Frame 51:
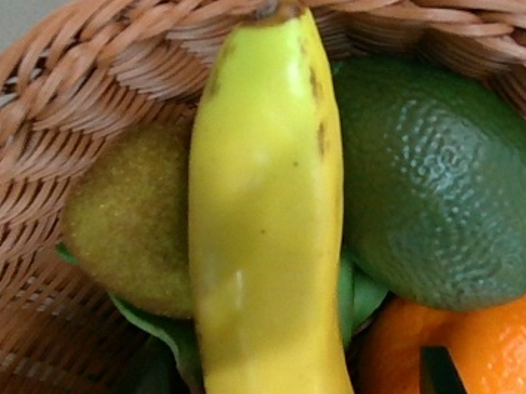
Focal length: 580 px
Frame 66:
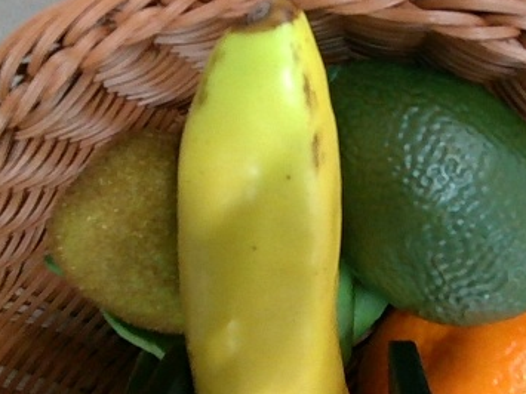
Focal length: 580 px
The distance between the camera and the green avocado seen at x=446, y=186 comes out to thirteen centimetres.
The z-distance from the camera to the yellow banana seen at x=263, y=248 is twelve centimetres.
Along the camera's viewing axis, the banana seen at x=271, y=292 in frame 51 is thirteen centimetres out.
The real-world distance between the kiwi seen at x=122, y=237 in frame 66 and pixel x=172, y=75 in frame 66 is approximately five centimetres.
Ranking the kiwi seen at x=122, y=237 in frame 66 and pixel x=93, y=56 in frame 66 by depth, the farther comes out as the kiwi seen at x=122, y=237 in frame 66.
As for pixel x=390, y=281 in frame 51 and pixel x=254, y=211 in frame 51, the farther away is pixel x=390, y=281 in frame 51.
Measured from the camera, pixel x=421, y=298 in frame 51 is sixteen centimetres away.
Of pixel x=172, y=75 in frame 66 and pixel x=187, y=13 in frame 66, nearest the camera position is pixel x=187, y=13 in frame 66.
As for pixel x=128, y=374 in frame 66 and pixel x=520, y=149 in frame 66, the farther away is pixel x=128, y=374 in frame 66.
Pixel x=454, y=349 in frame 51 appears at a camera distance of seventeen centimetres.
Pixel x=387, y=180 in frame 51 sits fourteen centimetres from the camera.
